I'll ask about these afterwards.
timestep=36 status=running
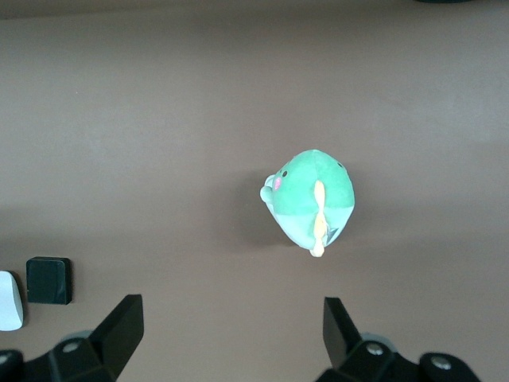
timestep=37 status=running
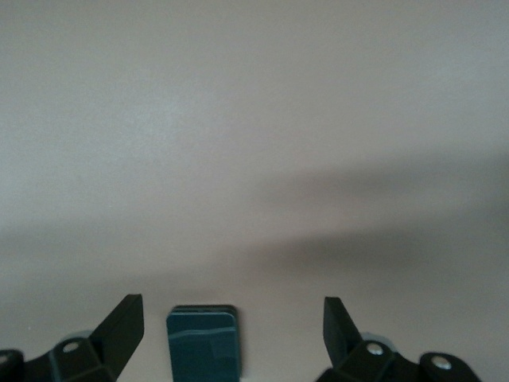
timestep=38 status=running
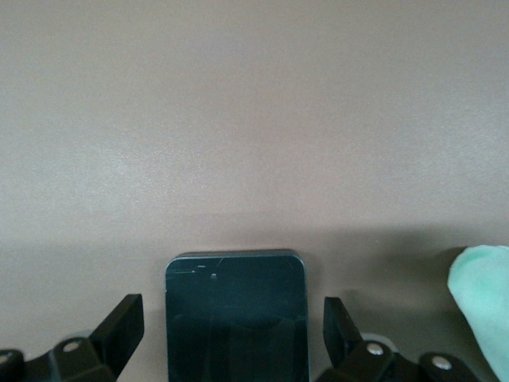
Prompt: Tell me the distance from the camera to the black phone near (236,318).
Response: Depth: 16.2 centimetres.

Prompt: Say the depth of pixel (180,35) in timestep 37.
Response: Around 28.8 centimetres.

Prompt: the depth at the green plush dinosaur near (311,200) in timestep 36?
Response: 36.1 centimetres or so.

